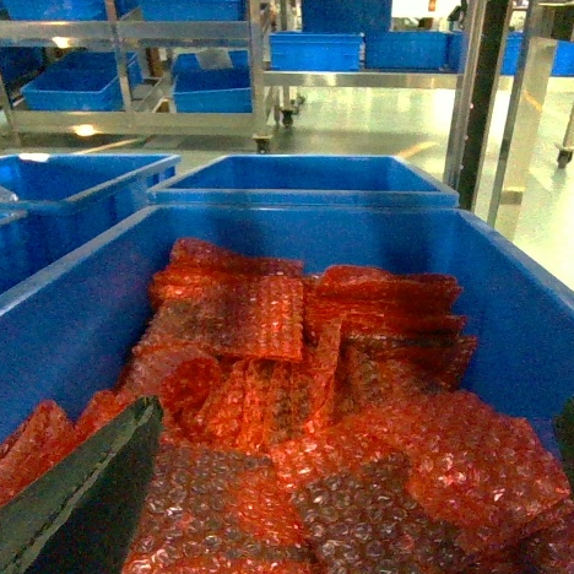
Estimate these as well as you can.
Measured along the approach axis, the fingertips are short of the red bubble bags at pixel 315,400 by 183mm.
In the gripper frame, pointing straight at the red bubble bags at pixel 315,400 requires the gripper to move down.
